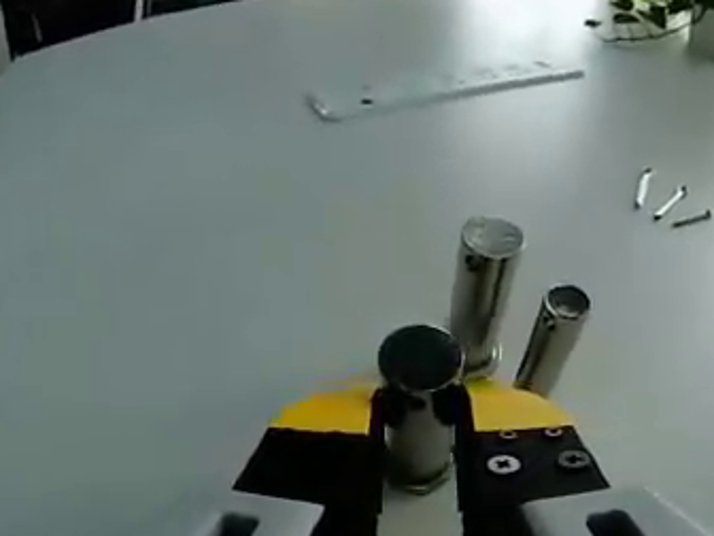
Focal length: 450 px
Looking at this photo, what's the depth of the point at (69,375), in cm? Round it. Approximately 17 cm
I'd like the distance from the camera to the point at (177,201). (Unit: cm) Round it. Approximately 26 cm
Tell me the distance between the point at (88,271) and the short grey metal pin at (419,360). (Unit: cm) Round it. Approximately 20 cm
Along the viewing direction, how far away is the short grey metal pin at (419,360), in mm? Approximately 106 mm
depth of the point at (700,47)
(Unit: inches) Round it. Approximately 21 in
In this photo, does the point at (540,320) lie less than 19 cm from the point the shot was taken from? Yep
